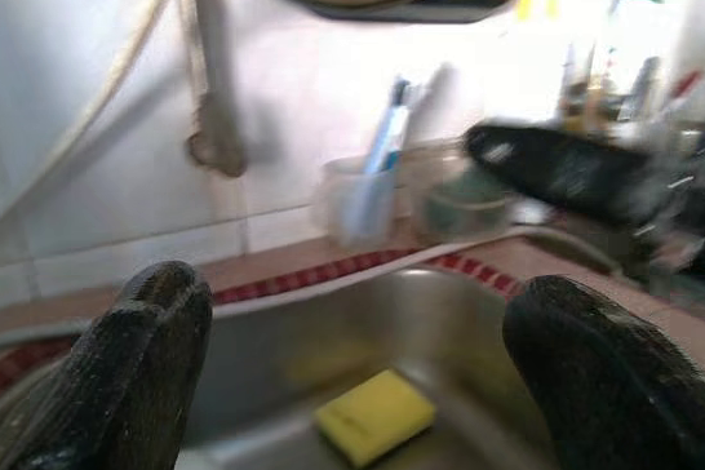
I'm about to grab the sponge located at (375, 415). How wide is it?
70 millimetres

